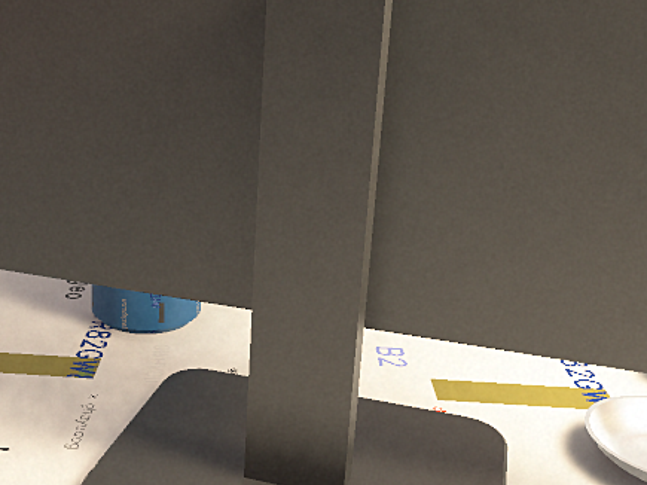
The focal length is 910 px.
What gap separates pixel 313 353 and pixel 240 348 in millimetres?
212

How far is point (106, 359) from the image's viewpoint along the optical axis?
64.4 centimetres

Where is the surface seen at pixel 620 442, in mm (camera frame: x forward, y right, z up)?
(592, 180, -122)

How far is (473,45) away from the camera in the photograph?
0.437 meters

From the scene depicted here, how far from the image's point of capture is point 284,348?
1.565ft

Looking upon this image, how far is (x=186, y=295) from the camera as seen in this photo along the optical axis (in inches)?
20.06

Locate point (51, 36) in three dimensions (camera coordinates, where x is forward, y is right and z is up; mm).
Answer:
(478, -147, 111)

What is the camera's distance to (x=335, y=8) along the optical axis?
0.418 meters

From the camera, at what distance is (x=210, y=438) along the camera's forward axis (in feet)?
1.775

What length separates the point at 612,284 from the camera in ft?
1.509

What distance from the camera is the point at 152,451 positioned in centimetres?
52.2

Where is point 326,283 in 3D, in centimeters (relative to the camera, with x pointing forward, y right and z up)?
(46.1, 0.1, -2.0)

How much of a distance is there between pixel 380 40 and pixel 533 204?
111 millimetres

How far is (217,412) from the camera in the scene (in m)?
0.569
